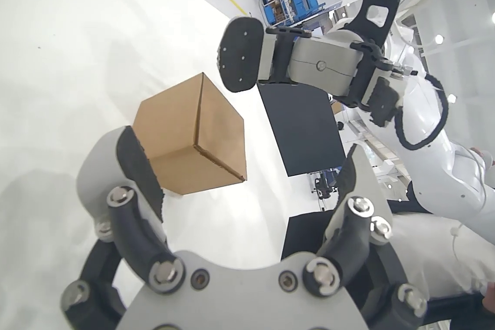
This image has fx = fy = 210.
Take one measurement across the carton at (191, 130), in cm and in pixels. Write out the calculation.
True size ≈ 10.6 cm
Edges: (170, 87), (218, 187)
Apparent size = √((218 - 170)² + (187 - 87)²) = 111 px
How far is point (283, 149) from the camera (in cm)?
125.2
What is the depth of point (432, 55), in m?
5.545
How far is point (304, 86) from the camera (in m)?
1.140
